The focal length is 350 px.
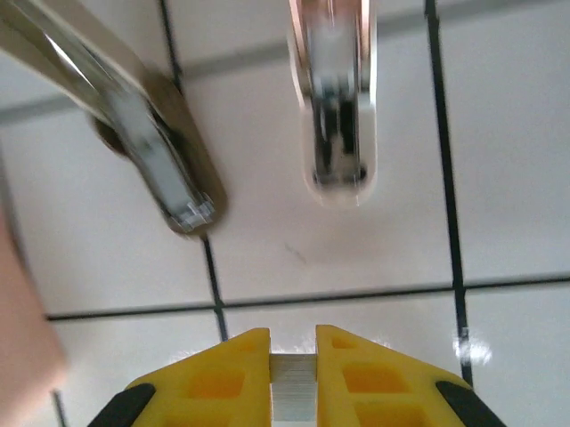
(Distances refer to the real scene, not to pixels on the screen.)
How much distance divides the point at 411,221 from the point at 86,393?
181mm

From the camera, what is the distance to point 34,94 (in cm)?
15.8

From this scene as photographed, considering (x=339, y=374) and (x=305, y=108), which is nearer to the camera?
(x=339, y=374)

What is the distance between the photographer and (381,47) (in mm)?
128

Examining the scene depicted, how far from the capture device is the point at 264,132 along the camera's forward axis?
141mm

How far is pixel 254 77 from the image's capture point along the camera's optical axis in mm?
138

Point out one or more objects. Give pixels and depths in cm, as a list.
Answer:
- open grey metal stapler (165, 173): 13.2 cm
- thin grey staple strip (294, 390): 8.8 cm

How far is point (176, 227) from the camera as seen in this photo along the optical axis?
14.2 centimetres

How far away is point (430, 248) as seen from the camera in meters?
0.14

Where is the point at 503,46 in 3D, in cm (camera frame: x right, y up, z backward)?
(7.6, 5.9, -12.0)

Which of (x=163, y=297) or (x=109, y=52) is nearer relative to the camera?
(x=109, y=52)

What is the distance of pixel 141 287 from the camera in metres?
0.16

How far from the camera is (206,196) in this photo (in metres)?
0.14

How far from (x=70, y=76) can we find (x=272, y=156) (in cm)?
7.4

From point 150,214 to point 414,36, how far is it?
0.418ft

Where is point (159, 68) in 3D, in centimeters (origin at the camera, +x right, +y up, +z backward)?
(-5.2, 6.1, -14.5)

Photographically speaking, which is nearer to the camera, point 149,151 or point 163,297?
point 149,151

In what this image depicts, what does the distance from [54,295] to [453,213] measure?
0.19m
